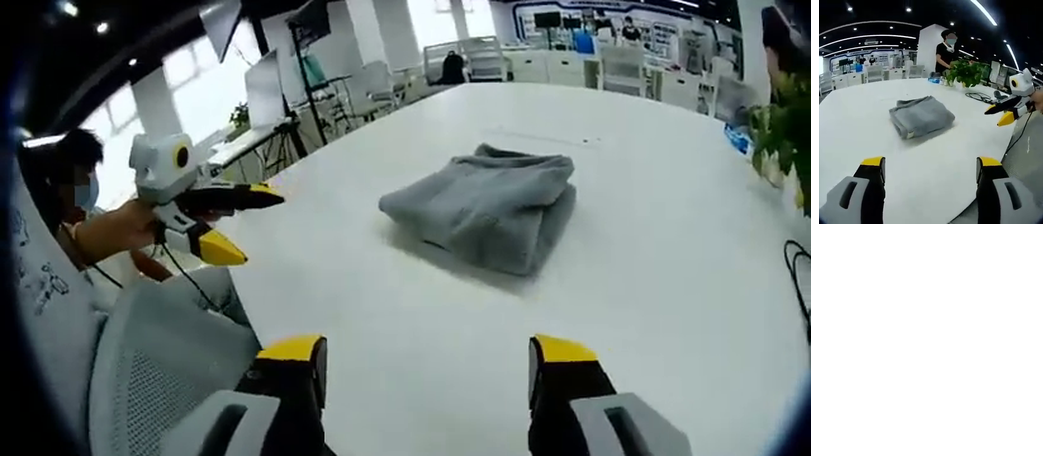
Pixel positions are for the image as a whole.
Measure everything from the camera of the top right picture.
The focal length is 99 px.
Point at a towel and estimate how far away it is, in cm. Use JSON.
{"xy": [921, 120], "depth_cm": 28.6}
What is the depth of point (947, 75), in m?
0.859
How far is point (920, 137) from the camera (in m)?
0.283
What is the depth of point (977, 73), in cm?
77.3
